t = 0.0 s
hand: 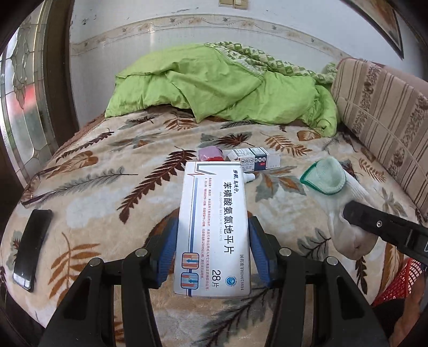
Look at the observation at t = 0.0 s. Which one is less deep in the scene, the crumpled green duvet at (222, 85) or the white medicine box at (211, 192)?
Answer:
the white medicine box
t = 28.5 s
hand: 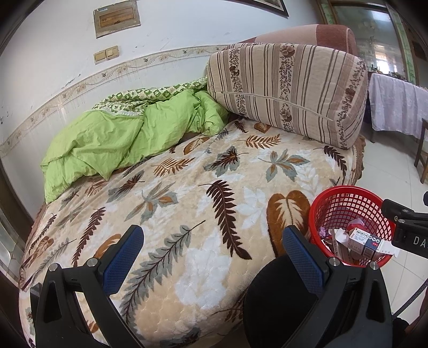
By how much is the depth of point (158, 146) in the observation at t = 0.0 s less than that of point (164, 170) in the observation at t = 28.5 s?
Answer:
17.7 cm
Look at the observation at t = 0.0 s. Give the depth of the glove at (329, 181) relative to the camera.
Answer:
11.5 cm
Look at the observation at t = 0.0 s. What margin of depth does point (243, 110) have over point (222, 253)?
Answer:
50.9 cm
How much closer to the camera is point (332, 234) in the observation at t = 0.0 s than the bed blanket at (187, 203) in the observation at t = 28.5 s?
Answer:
26.8 cm
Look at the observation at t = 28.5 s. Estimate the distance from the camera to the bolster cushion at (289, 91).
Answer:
48.2 cm
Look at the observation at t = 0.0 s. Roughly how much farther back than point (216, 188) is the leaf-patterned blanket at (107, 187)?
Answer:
13.5 cm
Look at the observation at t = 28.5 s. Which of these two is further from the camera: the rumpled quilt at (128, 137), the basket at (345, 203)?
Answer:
the rumpled quilt
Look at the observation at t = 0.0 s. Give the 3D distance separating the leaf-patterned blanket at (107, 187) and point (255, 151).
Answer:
30.6 cm
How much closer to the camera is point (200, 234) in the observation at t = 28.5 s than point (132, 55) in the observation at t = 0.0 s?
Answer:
37.7 cm
